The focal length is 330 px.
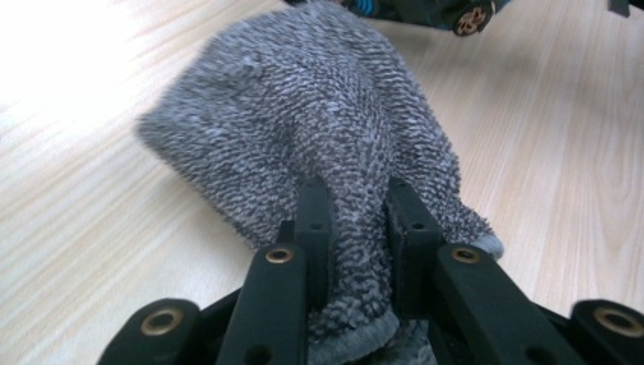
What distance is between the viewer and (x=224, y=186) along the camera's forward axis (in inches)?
3.77

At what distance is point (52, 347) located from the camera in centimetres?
11.6

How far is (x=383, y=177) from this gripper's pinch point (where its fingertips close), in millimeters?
24

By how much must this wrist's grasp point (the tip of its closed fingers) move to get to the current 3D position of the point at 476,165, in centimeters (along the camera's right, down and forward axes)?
(8.3, -1.8, 8.4)

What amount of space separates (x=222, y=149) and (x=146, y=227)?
0.071 meters

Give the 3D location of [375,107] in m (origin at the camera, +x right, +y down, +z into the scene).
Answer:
(0.017, -0.024, 0.106)

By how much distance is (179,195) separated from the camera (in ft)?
0.503

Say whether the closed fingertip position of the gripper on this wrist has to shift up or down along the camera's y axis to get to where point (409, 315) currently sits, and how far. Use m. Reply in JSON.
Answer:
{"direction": "down", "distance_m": 0.023}

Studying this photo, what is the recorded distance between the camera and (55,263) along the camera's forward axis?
12.9cm

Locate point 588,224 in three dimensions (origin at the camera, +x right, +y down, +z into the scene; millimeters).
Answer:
(155, 24, 191)

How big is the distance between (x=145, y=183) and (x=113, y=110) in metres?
0.049

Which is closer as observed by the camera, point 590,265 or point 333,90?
point 333,90

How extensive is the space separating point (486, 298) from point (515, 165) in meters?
0.178

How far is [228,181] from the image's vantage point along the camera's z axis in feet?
0.314

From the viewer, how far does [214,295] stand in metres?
0.134

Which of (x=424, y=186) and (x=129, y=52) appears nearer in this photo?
(x=424, y=186)

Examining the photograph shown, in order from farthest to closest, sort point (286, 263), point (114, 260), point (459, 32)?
point (459, 32) > point (114, 260) > point (286, 263)

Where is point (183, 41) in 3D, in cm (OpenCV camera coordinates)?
(-8.7, -8.8, 20.4)

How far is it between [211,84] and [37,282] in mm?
102

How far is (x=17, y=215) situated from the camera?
13.6 centimetres

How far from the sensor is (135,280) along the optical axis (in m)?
0.132

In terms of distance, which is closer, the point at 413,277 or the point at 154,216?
the point at 413,277

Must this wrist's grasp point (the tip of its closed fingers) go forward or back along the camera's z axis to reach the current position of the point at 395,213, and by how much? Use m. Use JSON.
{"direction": "back", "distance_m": 0.035}

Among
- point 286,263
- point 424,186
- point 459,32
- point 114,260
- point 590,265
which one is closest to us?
point 286,263

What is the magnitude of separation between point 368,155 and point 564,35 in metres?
0.319

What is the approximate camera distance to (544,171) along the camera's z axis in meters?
0.206

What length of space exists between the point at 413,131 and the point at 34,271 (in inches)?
5.90
